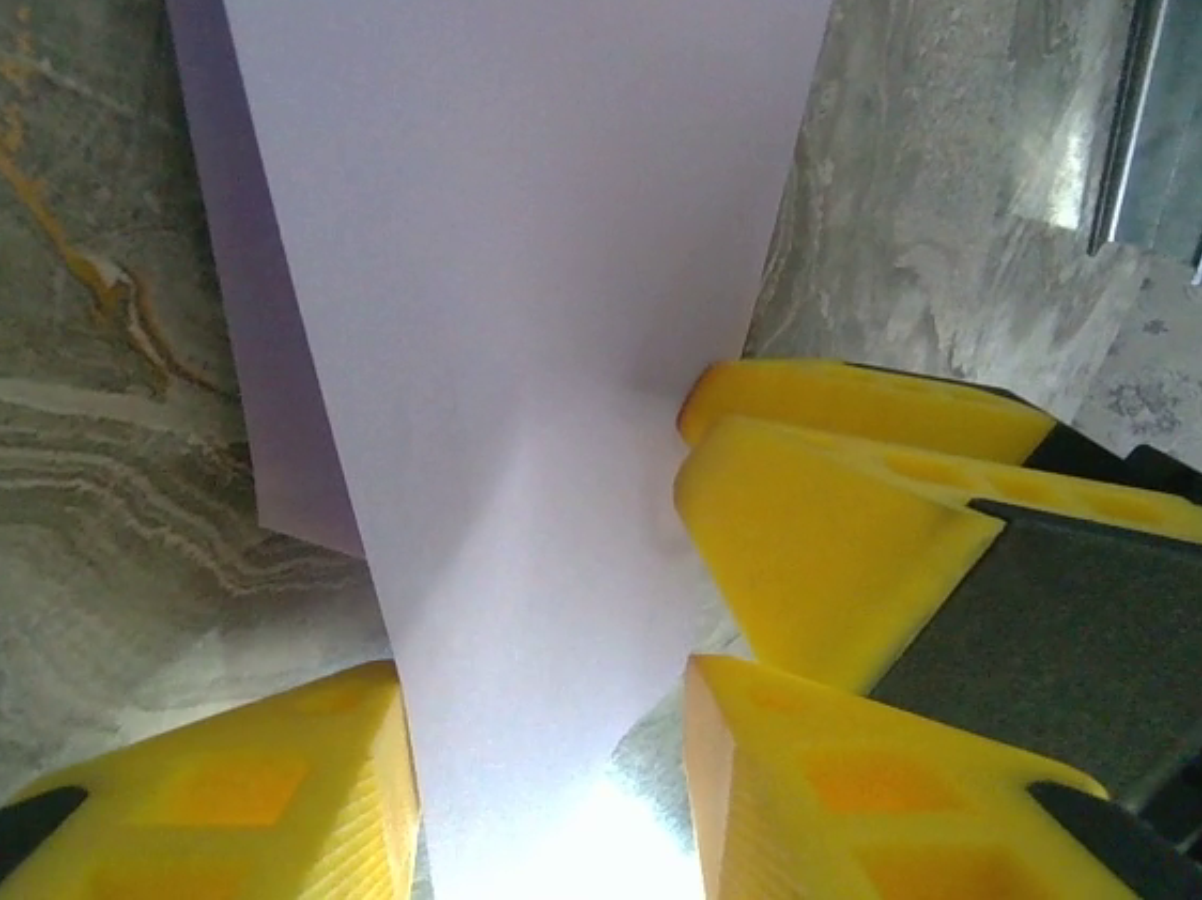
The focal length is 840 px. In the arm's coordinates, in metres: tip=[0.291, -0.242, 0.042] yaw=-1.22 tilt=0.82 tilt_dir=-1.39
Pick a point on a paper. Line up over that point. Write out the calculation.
Paper: pixel (525, 86)
Spot straight below the gripper: (400, 584)
Error right in the image ≈ 0.024 m
Error up in the image ≈ 0.057 m
Image right, in the arm's axes = (cos(yaw), sin(yaw)) = (cos(-1.22), sin(-1.22)) = (0.344, -0.939)
Image up, in the arm's axes = (-sin(yaw), cos(yaw)) = (0.939, 0.344)
Move = error right * image right + error up * image up = 0.024 * (0.344, -0.939) + 0.057 * (0.939, 0.344) = (0.062, -0.003) m
Goal = tip + move = (0.291, -0.242) + (0.062, -0.003) = (0.353, -0.245) m
Length of the move = sqrt(0.062^2 + (-0.003)^2) = 0.062 m
Already lined up (within 0.02 m)? 0.062 >= 0.02, so no
